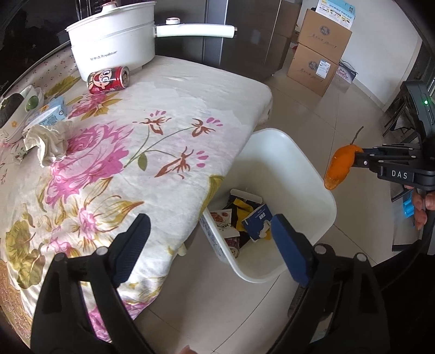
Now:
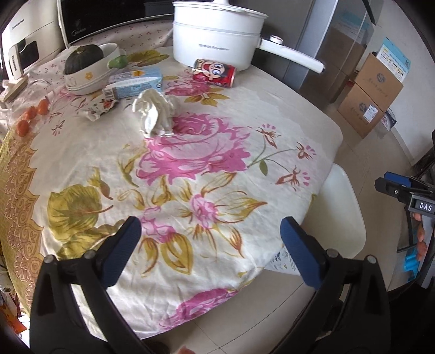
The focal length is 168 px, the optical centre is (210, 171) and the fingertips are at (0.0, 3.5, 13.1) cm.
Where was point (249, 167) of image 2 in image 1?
[126, 166]
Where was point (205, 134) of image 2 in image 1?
[90, 146]
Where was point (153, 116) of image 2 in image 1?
[42, 148]
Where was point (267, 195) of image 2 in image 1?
[143, 193]
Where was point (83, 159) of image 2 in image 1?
[17, 198]
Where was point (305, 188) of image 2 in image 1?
[198, 171]
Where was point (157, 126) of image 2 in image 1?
[48, 154]
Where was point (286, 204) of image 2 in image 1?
[169, 198]
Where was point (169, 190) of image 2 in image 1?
[64, 209]
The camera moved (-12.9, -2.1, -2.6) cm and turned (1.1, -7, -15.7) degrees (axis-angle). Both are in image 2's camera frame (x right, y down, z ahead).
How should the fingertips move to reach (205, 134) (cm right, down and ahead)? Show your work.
Same point in image 1: (90, 146)
Lens distortion: too large to triangulate
Estimated depth ~ 24.8 cm
Right of the camera = (x - centre x) * depth / focal length = (205 - 210) * 24.8 / 168 = -0.7 cm
Down from the camera = (y - centre y) * depth / focal length = (134 - 171) * 24.8 / 168 = -5.5 cm
Offset = (right, down, depth) - fingertips = (-0.7, -5.5, 24.8) - (0.0, 3.5, 13.1) = (-0.7, -9.0, 11.7) cm
Between the fingers? no
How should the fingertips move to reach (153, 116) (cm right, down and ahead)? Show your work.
Same point in image 1: (42, 148)
Lens distortion: too large to triangulate
Estimated depth ~ 20.0 cm
Right of the camera ~ -7.3 cm
Down from the camera ~ -7.1 cm
Offset = (right, down, depth) - fingertips = (-7.3, -7.1, 20.0) - (0.0, 3.5, 13.1) = (-7.3, -10.6, 6.9) cm
Between the fingers? no
